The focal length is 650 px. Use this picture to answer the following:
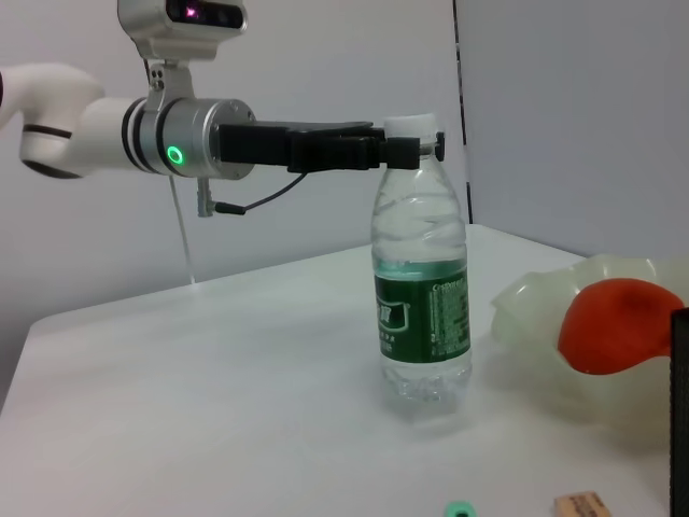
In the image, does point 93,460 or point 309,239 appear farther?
point 309,239

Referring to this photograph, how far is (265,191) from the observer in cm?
85.8

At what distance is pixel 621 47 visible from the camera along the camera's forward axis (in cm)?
62.4

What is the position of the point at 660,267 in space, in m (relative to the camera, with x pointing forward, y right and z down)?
(0.519, 0.244, 0.006)

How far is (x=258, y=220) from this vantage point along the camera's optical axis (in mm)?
864

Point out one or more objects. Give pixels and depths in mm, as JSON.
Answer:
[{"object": "bottle", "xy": [423, 296], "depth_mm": 400}]

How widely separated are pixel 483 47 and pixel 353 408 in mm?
551

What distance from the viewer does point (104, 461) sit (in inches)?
17.48

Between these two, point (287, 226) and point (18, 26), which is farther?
point (287, 226)

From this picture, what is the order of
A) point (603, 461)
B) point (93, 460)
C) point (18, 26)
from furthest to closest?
point (18, 26)
point (93, 460)
point (603, 461)

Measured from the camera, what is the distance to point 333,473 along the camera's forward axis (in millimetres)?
395

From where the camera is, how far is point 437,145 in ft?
1.325

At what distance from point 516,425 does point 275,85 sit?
1.837 ft

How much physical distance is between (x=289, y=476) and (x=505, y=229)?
1.853ft

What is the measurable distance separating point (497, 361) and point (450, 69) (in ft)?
1.676

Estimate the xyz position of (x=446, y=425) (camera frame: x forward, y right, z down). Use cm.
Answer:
(43.0, 6.2, 10.9)

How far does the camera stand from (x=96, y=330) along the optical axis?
2.323ft

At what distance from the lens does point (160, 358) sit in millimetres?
609
